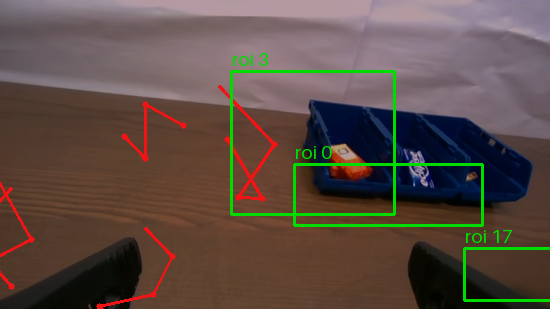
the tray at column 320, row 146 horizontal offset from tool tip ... 2.1 inches to the right
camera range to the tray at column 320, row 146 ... 15.7 inches
